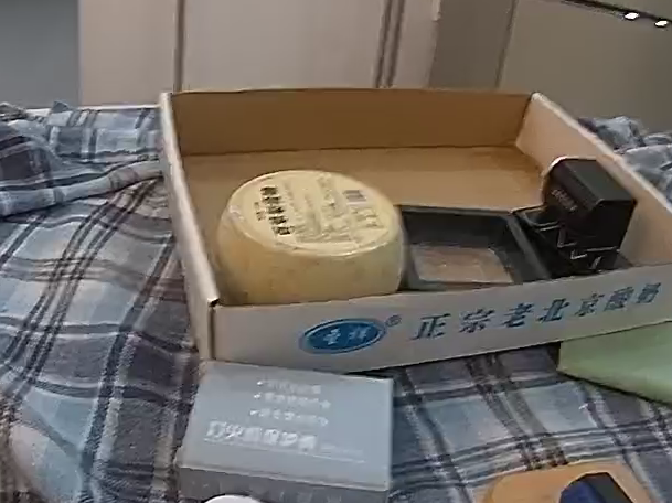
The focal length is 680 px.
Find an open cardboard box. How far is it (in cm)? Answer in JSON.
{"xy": [454, 324], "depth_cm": 25.1}
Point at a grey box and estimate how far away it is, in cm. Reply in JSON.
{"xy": [289, 442], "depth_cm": 20.3}
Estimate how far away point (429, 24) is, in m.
1.700
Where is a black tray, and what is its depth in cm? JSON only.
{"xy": [459, 249], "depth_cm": 31.9}
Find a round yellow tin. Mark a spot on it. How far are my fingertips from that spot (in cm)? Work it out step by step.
Where the fingertips would meet: pixel (275, 458), depth ≈ 13.1 cm
Round yellow tin: pixel (312, 238), depth ≈ 24.1 cm
Forward = object depth − fingertip depth = 24.1 − 13.1 = 11.0 cm
Right of the fingertips ≈ 1.3 cm
Down from the fingertips ≈ -5.0 cm
Straight-line distance = √(forward² + right² + down²) = √(11.0² + 1.3² + (-5.0)²) = 12.2 cm
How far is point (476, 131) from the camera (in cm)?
41.7
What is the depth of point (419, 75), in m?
1.779
